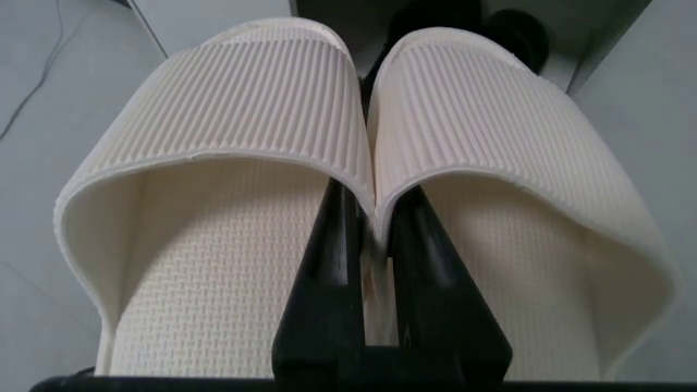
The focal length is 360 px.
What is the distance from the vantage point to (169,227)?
19.8cm

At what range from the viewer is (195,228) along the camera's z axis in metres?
0.197

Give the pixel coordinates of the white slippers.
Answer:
[261,142]

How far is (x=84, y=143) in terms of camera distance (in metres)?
0.883

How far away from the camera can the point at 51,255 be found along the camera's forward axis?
74.1 centimetres

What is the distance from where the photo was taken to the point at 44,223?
78.6cm
